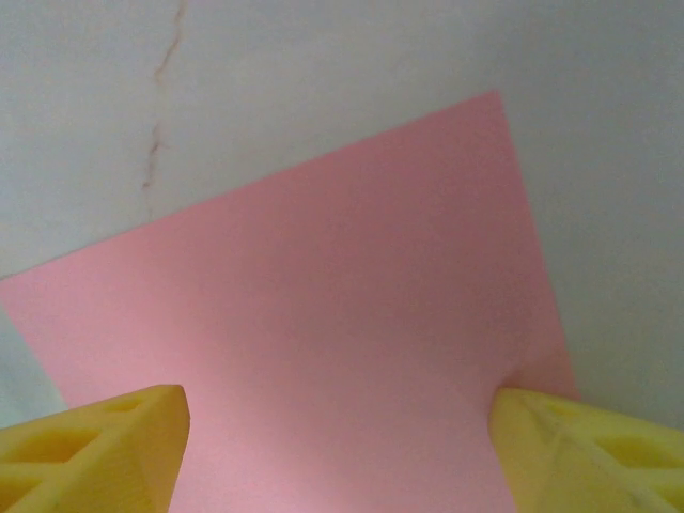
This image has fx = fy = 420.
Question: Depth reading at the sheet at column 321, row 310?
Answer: 10.0 centimeters

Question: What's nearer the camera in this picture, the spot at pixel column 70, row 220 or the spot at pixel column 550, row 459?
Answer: The spot at pixel column 550, row 459

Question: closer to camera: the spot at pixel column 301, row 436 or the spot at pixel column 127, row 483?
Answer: The spot at pixel column 127, row 483

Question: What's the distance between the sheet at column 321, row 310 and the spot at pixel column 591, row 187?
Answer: 6.1 centimeters

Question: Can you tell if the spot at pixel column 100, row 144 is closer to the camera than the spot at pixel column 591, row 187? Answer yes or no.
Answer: No

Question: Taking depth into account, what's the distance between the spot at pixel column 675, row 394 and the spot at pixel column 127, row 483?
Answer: 9.7 centimeters

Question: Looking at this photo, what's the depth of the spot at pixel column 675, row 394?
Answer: 7.4 centimeters

